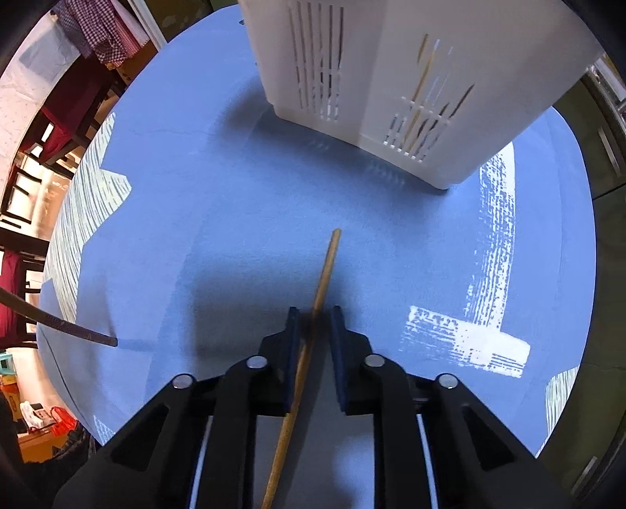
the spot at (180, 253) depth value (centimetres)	13.8
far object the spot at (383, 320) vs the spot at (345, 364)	spot at (383, 320)
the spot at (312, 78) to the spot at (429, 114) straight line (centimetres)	5.9
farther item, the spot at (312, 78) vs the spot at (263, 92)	spot at (263, 92)
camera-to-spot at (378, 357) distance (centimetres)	7.8
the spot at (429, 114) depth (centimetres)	8.3
